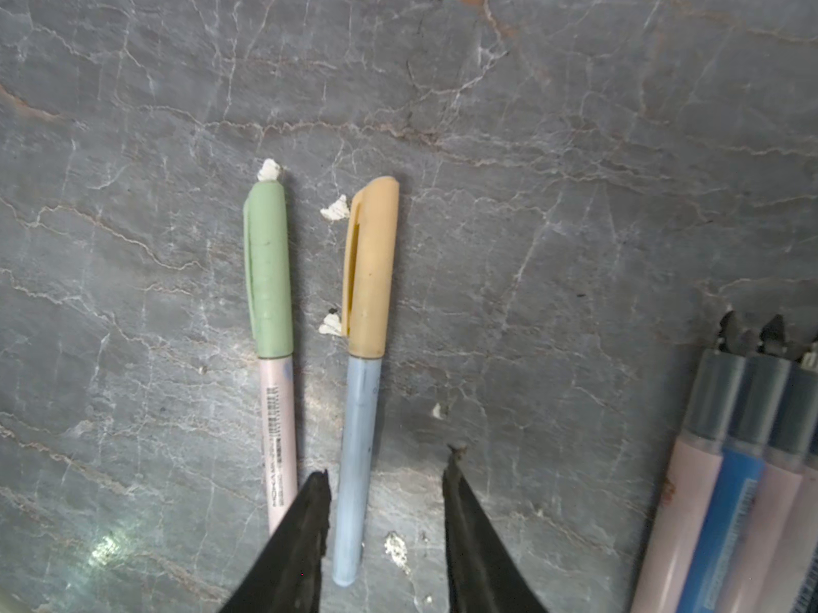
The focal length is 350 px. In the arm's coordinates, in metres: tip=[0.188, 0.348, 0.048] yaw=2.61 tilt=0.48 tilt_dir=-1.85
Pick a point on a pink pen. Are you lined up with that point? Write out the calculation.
Pink pen: at (695, 461)
Going straight down, the gripper lands at: (390, 437)
Offset right in the image ≈ 0.100 m
Offset up in the image ≈ -0.002 m
Image right, in the arm's axes = (cos(yaw), sin(yaw)) = (cos(2.61), sin(2.61)) = (-0.862, 0.507)
Image up, in the arm's axes = (-sin(yaw), cos(yaw)) = (-0.507, -0.862)
Move = offset right * image right + offset up * image up = 0.100 * (-0.862, 0.507) + (-0.002) * (-0.507, -0.862) = (-0.085, 0.052) m
Target = tip + move = (0.188, 0.348) + (-0.085, 0.052) = (0.103, 0.400) m
Distance to move = sqrt((-0.085)^2 + 0.052^2) = 0.100 m
Lined up (within 0.02 m)? 0.100 >= 0.02, so no
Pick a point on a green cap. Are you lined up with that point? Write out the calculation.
Green cap: at (265, 213)
Going straight down, the gripper lands at: (390, 437)
Offset right in the image ≈ -0.042 m
Offset up in the image ≈ 0.077 m
Image right, in the arm's axes = (cos(yaw), sin(yaw)) = (cos(2.61), sin(2.61)) = (-0.862, 0.507)
Image up, in the arm's axes = (-sin(yaw), cos(yaw)) = (-0.507, -0.862)
Move = offset right * image right + offset up * image up = -0.042 * (-0.862, 0.507) + 0.077 * (-0.507, -0.862) = (-0.003, -0.088) m
Target = tip + move = (0.188, 0.348) + (-0.003, -0.088) = (0.185, 0.260) m
Distance to move = sqrt((-0.003)^2 + (-0.088)^2) = 0.088 m
Lined up (within 0.02 m)? 0.088 >= 0.02, so no
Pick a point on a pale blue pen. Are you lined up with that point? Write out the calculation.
Pale blue pen: at (371, 239)
Going straight down, the gripper lands at: (390, 437)
Offset right in the image ≈ -0.005 m
Offset up in the image ≈ 0.068 m
Image right, in the arm's axes = (cos(yaw), sin(yaw)) = (cos(2.61), sin(2.61)) = (-0.862, 0.507)
Image up, in the arm's axes = (-sin(yaw), cos(yaw)) = (-0.507, -0.862)
Move = offset right * image right + offset up * image up = -0.005 * (-0.862, 0.507) + 0.068 * (-0.507, -0.862) = (-0.030, -0.061) m
Target = tip + move = (0.188, 0.348) + (-0.030, -0.061) = (0.158, 0.287) m
Distance to move = sqrt((-0.030)^2 + (-0.061)^2) = 0.068 m
Lined up (within 0.02 m)? 0.068 >= 0.02, so no
